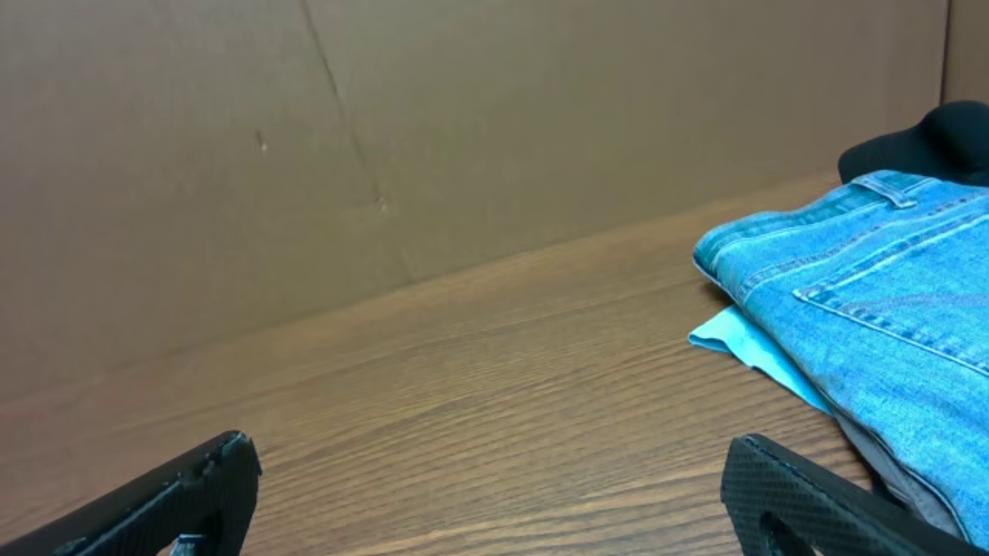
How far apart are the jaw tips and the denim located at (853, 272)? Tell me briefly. Looks like 33.6 cm.
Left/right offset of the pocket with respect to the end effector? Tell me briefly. Looks like 25.0 cm to the right.
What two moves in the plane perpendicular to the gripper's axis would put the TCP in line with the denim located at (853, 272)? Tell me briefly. Move 23.8 cm to the right and 6.3 cm down.
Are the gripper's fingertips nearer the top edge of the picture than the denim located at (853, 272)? No.
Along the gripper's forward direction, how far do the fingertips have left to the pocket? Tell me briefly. Approximately 19.4 cm.
